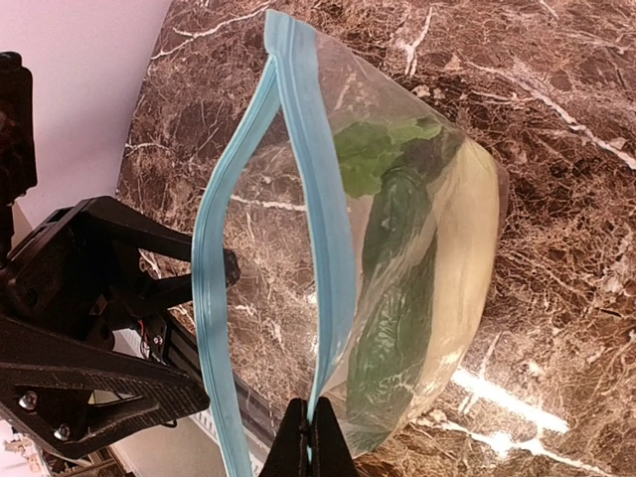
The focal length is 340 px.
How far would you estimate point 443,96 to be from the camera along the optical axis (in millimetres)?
232

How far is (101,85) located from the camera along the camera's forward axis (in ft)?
1.58

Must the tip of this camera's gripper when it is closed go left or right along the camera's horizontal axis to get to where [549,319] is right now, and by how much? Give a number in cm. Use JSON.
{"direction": "right", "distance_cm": 16.5}

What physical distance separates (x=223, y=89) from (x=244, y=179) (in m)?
0.12

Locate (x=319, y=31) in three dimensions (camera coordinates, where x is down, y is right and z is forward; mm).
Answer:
(-204, 10, 292)

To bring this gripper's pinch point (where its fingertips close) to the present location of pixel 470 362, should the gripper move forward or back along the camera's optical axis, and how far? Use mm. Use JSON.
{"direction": "forward", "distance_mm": 128}

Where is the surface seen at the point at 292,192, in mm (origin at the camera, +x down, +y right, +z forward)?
(-43, -15, 314)

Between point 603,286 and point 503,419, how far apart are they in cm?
12.2

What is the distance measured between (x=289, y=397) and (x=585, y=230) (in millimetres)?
299

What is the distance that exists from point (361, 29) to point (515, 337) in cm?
28.7

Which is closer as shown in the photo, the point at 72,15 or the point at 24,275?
the point at 24,275

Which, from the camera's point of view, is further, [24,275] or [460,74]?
[460,74]

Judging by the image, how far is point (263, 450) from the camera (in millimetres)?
335

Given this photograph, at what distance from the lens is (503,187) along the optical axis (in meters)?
0.21

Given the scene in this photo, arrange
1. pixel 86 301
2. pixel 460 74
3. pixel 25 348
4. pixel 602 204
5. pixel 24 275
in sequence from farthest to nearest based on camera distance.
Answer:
pixel 460 74 → pixel 602 204 → pixel 86 301 → pixel 24 275 → pixel 25 348

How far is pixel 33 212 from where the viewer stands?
1.541 ft

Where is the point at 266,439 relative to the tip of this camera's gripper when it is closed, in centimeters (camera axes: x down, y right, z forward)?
(17.5, -4.8, 24.4)

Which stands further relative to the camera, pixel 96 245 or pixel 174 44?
pixel 174 44

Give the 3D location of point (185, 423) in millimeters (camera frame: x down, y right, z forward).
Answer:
(272, -182, 428)

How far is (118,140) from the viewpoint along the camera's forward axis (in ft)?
1.77

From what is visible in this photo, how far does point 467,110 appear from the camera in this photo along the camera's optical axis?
0.22 m

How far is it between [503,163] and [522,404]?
17.6cm

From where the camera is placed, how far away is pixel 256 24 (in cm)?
34.5

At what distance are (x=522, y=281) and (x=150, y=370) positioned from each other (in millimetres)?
225

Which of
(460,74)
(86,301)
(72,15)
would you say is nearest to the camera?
(86,301)

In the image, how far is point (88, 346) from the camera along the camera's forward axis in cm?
8.4

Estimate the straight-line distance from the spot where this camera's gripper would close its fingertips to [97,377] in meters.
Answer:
0.06
